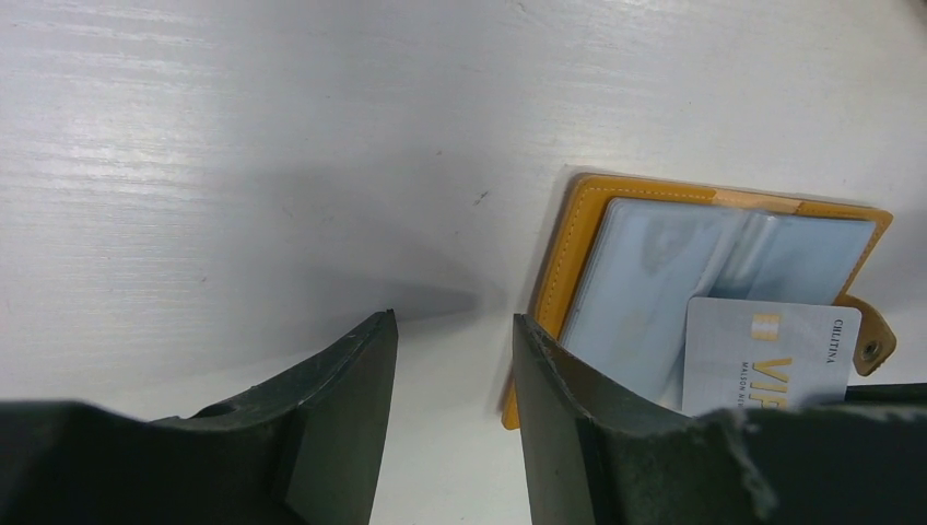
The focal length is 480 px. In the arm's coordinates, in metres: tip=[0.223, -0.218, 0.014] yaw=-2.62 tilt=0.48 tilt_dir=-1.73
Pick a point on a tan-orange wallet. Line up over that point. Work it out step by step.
Tan-orange wallet: pixel (597, 188)
Where the gripper would land: (448, 307)
Offset right in the image ≈ 0.048 m
Offset up in the image ≈ 0.036 m
Image right, in the arm's axes = (cos(yaw), sin(yaw)) = (cos(-2.62), sin(-2.62)) = (-0.867, -0.498)
Image up, in the arm's axes = (-sin(yaw), cos(yaw)) = (0.498, -0.867)
Move = offset right * image right + offset up * image up = 0.048 * (-0.867, -0.498) + 0.036 * (0.498, -0.867) = (-0.024, -0.055) m
Target = tip + move = (0.223, -0.218) + (-0.024, -0.055) = (0.199, -0.273) m
Length of the move = sqrt((-0.024)^2 + (-0.055)^2) = 0.060 m
Lined up to begin with (within 0.02 m)? 0.060 >= 0.02, so no
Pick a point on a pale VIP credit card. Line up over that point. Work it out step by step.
Pale VIP credit card: pixel (767, 349)
Where the gripper would land: (448, 307)
Offset right in the image ≈ 0.115 m
Offset up in the image ≈ -0.026 m
Image right, in the arm's axes = (cos(yaw), sin(yaw)) = (cos(-2.62), sin(-2.62)) = (-0.867, -0.498)
Image up, in the arm's axes = (-sin(yaw), cos(yaw)) = (0.498, -0.867)
Move = offset right * image right + offset up * image up = 0.115 * (-0.867, -0.498) + (-0.026) * (0.498, -0.867) = (-0.113, -0.035) m
Target = tip + move = (0.223, -0.218) + (-0.113, -0.035) = (0.110, -0.253) m
Length of the move = sqrt((-0.113)^2 + (-0.035)^2) = 0.118 m
Lined up to begin with (within 0.02 m)? 0.118 >= 0.02, so no
